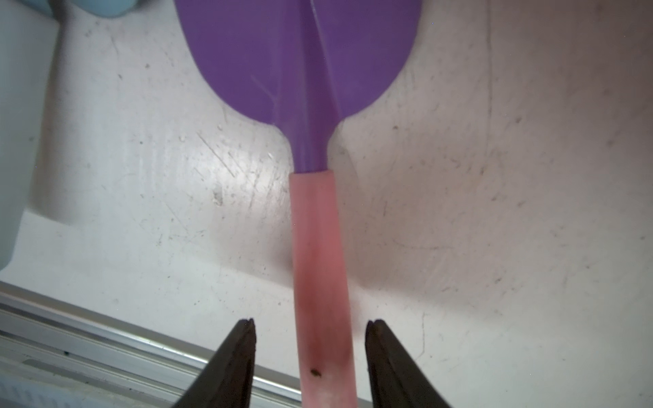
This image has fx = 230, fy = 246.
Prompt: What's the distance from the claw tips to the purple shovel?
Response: 0.097 meters, roughly.

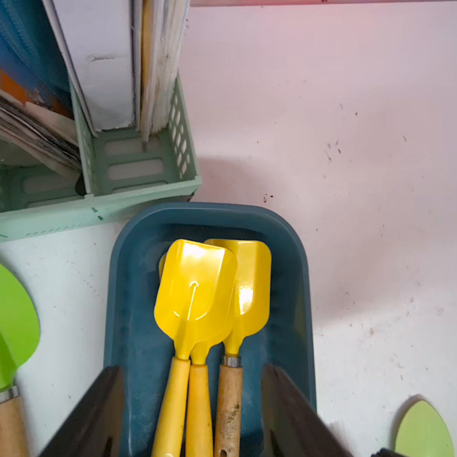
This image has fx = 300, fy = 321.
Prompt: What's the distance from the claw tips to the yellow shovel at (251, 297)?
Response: 0.191 meters, roughly.

